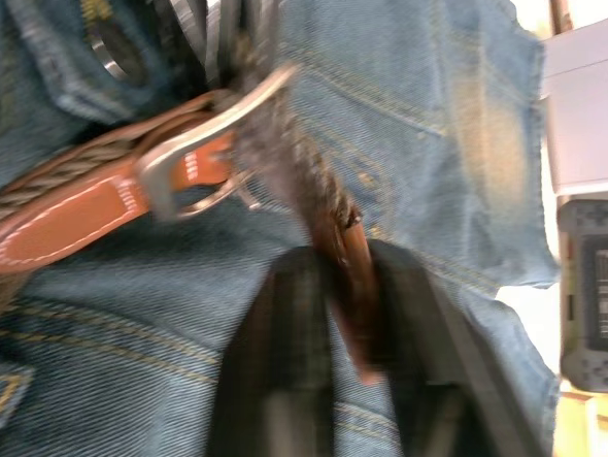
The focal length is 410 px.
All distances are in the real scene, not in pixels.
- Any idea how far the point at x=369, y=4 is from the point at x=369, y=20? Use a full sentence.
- The distance separating the point at x=369, y=4 and the point at x=369, y=20 is roughly 10 mm.
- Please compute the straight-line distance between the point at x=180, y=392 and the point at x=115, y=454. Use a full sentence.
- The point at x=115, y=454 lies at a distance from the point at x=180, y=392 of about 23 mm.
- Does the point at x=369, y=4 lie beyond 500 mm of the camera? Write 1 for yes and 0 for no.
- 0
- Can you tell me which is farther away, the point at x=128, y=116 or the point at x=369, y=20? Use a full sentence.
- Out of the point at x=128, y=116 and the point at x=369, y=20, the one further from the camera is the point at x=369, y=20.
